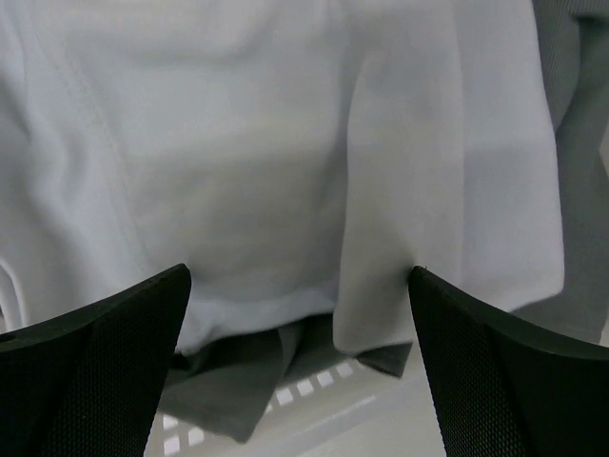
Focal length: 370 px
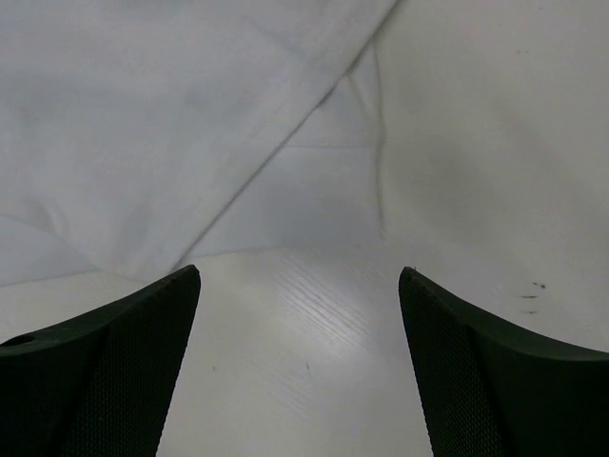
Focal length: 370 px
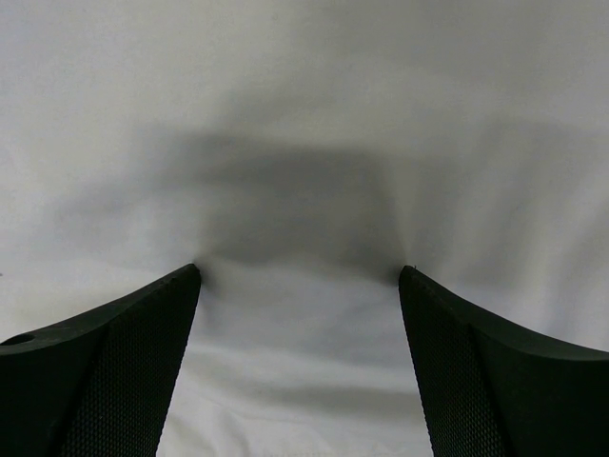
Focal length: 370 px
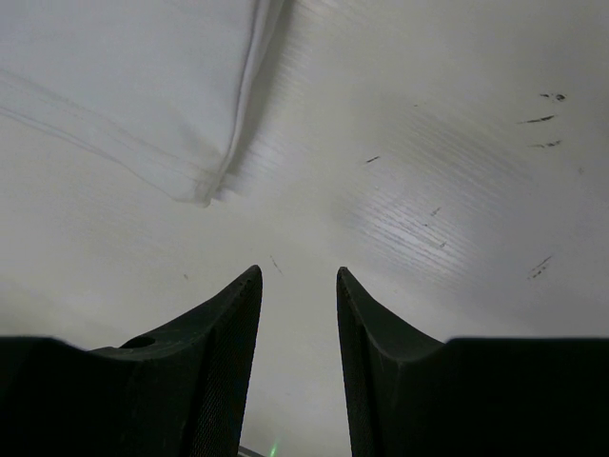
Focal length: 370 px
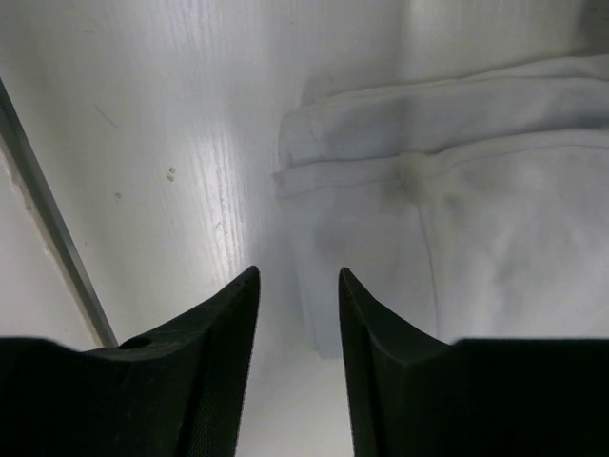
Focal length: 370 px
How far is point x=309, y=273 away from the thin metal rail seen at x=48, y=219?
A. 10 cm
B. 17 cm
B
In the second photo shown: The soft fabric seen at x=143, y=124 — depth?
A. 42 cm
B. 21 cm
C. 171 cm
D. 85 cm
B
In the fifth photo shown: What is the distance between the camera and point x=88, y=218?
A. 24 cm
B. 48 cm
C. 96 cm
A
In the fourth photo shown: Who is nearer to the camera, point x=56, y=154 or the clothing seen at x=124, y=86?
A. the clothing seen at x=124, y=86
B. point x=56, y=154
A
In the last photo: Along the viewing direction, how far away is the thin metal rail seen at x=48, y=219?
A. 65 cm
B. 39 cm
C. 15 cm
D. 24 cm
D
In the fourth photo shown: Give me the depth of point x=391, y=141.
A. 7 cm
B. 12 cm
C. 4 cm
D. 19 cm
D
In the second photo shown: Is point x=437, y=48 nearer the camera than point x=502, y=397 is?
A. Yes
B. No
B
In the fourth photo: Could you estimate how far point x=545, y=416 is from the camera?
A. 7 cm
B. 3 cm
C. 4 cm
B
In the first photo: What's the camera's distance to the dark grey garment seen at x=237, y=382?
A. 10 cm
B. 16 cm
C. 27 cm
B
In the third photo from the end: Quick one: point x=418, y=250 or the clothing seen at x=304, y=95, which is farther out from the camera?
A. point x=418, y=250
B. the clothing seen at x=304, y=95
A
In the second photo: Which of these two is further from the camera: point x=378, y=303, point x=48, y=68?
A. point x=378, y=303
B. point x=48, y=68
A
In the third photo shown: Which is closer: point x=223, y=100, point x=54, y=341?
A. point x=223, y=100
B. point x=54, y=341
B
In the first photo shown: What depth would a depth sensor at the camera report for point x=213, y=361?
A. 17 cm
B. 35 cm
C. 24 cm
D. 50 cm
A
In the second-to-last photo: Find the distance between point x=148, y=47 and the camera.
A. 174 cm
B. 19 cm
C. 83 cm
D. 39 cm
B
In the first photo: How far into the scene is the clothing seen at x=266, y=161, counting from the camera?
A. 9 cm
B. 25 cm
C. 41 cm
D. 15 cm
D
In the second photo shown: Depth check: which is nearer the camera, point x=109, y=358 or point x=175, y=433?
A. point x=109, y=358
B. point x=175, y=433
A
